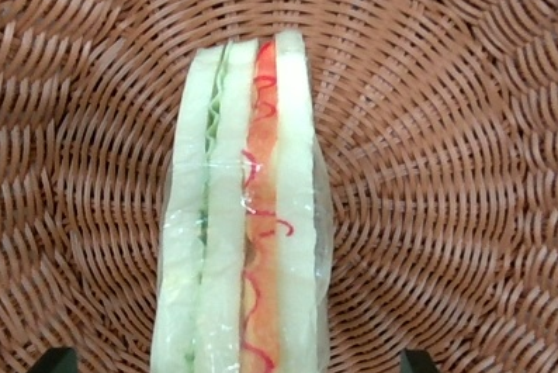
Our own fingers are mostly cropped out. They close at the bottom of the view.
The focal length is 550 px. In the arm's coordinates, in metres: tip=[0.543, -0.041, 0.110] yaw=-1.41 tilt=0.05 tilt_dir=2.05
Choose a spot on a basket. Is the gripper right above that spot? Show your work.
Basket: pixel (491, 104)
Where the gripper would land: (243, 358)
Gap right in the image ≈ 0.102 m
Gap up in the image ≈ 0.072 m
Image right, in the arm's axes = (cos(yaw), sin(yaw)) = (cos(-1.41), sin(-1.41)) = (0.160, -0.987)
Image up, in the arm's axes = (-sin(yaw), cos(yaw)) = (0.987, 0.160)
Move = gap right * image right + gap up * image up = 0.102 * (0.160, -0.987) + 0.072 * (0.987, 0.160) = (0.087, -0.089) m
New position = tip + move = (0.543, -0.041) + (0.087, -0.089) = (0.630, -0.130) m
Length of the move = sqrt(0.087^2 + (-0.089)^2) = 0.124 m
Lined up (within 0.02 m)? 0.124 >= 0.02, so no
